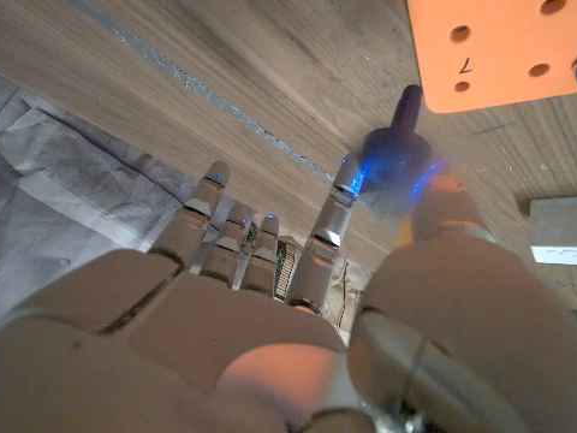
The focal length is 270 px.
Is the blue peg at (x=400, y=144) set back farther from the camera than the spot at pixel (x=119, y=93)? no
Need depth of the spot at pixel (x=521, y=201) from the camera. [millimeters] 314 millimeters
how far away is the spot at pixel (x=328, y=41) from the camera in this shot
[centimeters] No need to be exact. 20 centimeters
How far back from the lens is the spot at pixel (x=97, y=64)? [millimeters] 283 millimeters
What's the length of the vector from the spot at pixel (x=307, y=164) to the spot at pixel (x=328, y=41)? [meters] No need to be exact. 0.17 meters
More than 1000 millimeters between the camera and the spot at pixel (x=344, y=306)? no
